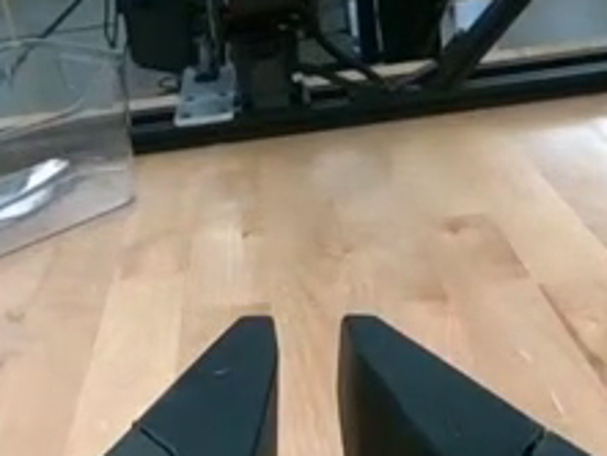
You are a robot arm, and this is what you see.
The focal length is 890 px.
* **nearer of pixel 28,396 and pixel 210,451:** pixel 210,451
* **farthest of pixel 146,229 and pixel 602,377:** pixel 146,229
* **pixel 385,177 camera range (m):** 0.637
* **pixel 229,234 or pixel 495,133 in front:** pixel 229,234
